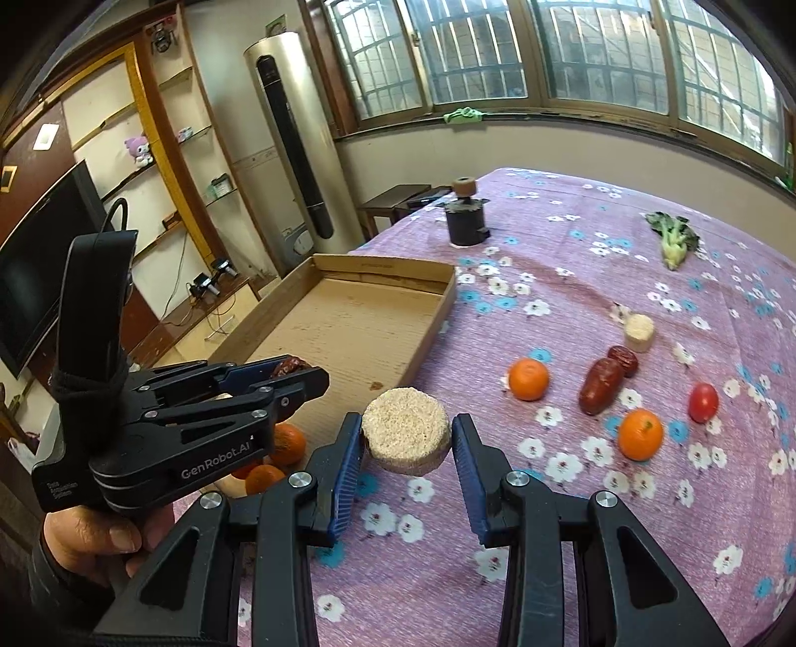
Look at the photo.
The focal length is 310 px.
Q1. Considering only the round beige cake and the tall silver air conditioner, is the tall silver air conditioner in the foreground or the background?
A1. the background

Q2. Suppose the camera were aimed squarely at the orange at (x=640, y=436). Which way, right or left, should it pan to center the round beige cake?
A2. left

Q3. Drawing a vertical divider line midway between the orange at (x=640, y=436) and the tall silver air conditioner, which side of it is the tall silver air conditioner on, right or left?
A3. left

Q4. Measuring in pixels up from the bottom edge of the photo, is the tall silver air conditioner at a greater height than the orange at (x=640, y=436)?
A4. yes

